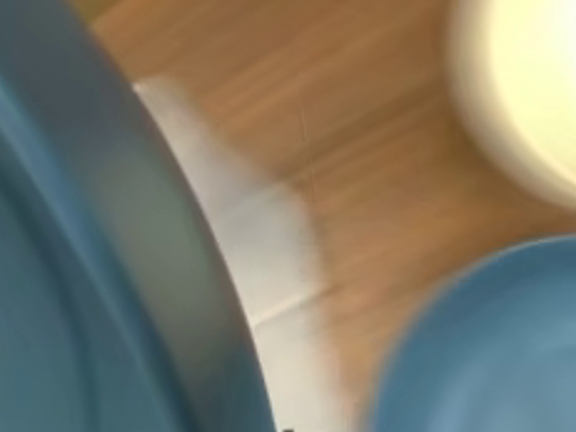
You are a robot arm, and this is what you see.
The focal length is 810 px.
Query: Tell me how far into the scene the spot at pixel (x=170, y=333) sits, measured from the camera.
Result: Approx. 0.069 m.
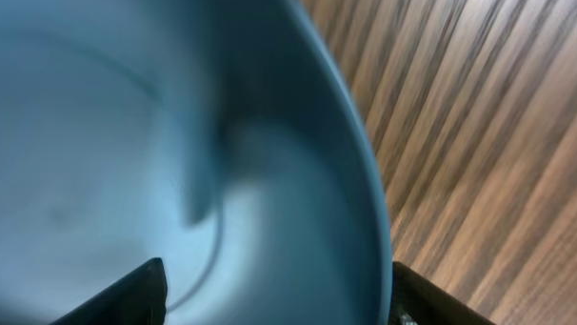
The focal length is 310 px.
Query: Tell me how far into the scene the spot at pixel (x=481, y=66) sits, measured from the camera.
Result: Approx. 0.095 m.
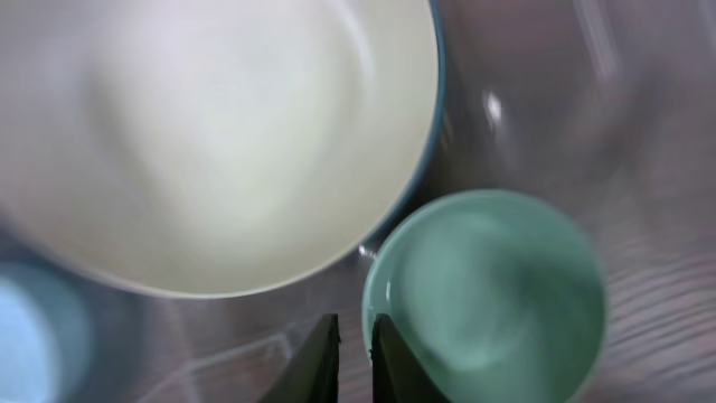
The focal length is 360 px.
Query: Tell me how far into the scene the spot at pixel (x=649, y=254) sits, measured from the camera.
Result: Approx. 0.237 m.
